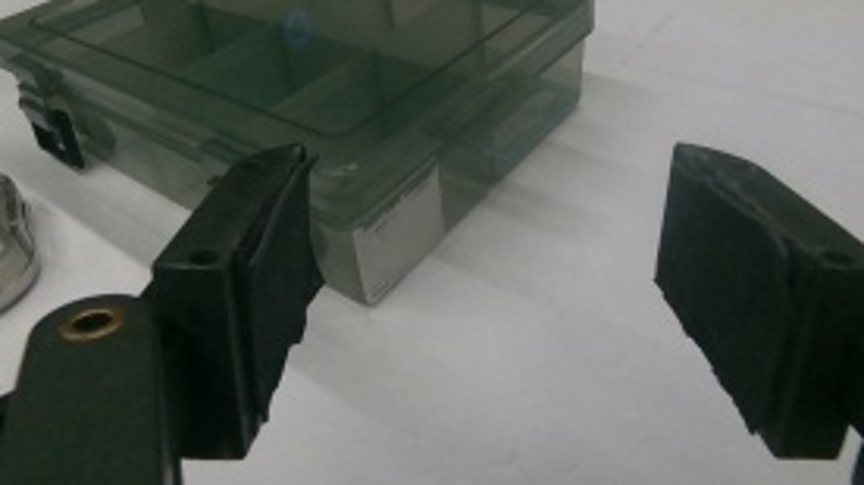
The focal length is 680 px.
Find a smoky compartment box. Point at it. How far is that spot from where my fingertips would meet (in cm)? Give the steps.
Where the fingertips would meet: at (487, 217), depth ≈ 11.2 cm
Smoky compartment box: at (392, 61), depth ≈ 22.2 cm
Ahead = object depth - fingertip depth = 22.2 - 11.2 = 11.0 cm
Right of the fingertips ≈ -2.2 cm
Down from the fingertips ≈ -4.5 cm
Straight-line distance = √(ahead² + right² + down²) = √(11.0² + (-2.2)² + (-4.5)²) = 12.1 cm
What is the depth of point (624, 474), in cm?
14.8
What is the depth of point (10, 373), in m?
0.186
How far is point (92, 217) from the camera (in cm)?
23.9
